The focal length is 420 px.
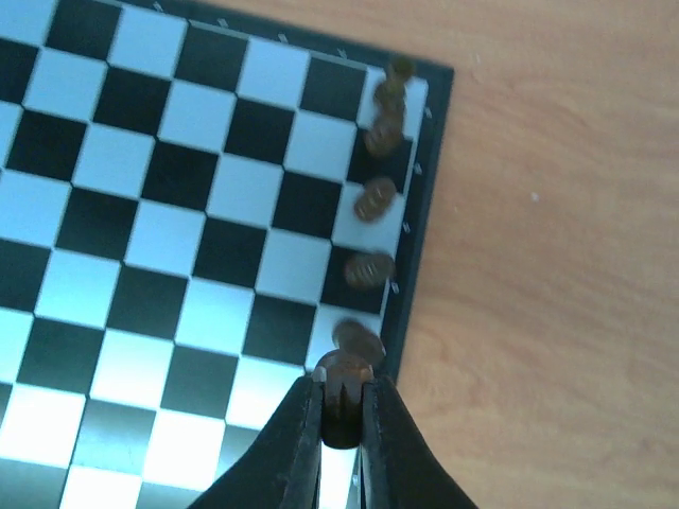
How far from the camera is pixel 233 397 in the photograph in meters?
0.197

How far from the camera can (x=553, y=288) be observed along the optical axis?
0.238 meters

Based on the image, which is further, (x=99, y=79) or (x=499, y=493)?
(x=499, y=493)

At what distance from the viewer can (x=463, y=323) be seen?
9.08 inches

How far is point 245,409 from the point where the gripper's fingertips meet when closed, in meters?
0.119

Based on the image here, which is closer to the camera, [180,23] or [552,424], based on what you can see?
[180,23]

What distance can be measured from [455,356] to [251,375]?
11.0 centimetres

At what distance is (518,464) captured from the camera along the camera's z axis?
0.227m

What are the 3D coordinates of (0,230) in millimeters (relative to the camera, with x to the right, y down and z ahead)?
(-158, -11, 192)

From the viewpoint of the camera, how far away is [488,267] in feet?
0.771

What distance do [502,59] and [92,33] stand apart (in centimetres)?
22.5

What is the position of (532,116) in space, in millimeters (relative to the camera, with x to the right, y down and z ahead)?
(114, -82, 246)

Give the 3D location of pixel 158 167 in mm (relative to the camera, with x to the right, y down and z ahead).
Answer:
(-89, -43, 203)

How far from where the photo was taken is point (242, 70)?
0.212 metres

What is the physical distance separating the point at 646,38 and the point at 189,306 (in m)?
0.316

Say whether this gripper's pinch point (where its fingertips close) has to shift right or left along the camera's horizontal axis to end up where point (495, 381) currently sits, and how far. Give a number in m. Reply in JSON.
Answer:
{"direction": "right", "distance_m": 0.086}

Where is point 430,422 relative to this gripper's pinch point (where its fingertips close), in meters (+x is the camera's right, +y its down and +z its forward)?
(0.048, 0.057, 0.128)

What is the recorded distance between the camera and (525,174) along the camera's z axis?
24.2cm

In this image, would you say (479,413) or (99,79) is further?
(479,413)

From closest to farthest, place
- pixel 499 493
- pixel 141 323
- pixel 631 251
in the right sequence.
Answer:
pixel 141 323
pixel 499 493
pixel 631 251

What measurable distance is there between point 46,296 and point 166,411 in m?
0.078

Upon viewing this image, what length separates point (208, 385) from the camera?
196 mm

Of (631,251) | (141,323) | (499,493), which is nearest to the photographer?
(141,323)

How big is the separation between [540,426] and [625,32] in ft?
0.809

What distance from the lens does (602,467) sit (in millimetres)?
232

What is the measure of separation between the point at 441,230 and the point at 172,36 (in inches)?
6.87

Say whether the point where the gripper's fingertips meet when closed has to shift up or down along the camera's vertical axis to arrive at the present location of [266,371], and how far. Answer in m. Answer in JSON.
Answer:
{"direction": "down", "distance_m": 0.023}
